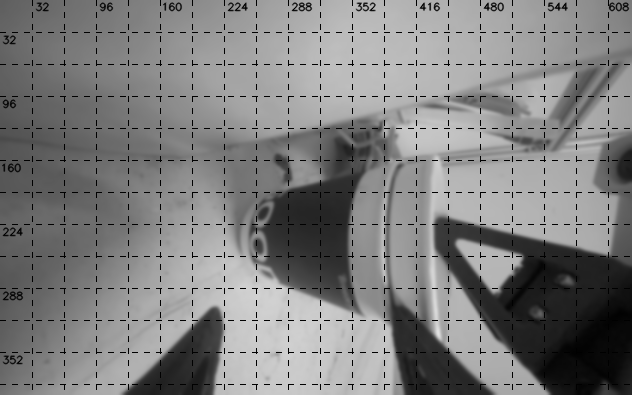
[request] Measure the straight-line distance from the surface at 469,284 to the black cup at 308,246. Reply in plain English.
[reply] Looks like 10.5 centimeters.
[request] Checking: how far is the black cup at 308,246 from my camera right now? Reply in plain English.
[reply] 11.9 centimeters, roughly.
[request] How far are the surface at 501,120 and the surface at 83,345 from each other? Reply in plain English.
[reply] ~28.4 centimeters
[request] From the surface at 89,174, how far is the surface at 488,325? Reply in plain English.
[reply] 22.8 centimeters or so.
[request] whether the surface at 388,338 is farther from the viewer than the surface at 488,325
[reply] yes
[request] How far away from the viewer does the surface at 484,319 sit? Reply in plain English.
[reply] It's about 13.6 centimeters away.
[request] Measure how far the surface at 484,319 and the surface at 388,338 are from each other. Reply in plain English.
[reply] My estimate is 51.0 centimeters.
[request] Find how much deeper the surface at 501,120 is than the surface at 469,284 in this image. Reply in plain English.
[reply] That's about 3.4 centimeters.
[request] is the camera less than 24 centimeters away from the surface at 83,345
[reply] yes
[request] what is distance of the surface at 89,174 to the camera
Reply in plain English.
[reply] The camera is 10.2 centimeters from the surface at 89,174.
